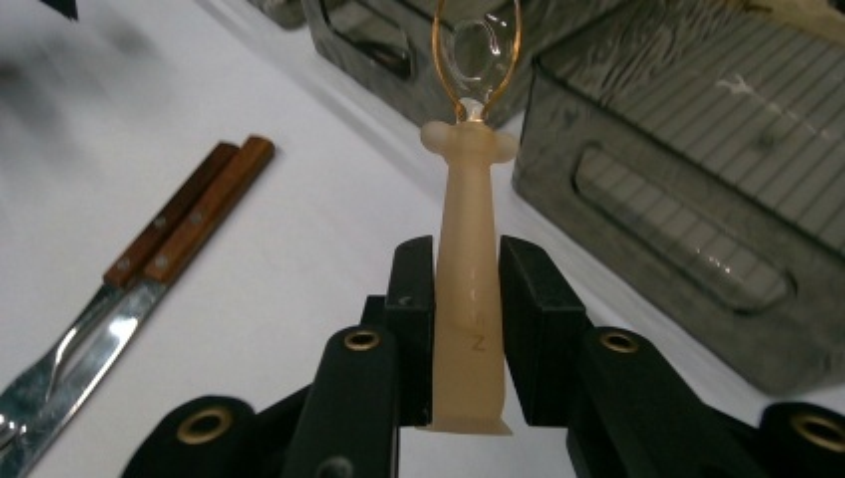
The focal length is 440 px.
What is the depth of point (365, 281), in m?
0.208
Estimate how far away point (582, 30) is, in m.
0.178
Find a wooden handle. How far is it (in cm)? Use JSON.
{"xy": [124, 269], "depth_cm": 21.0}
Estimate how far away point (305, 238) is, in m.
0.224
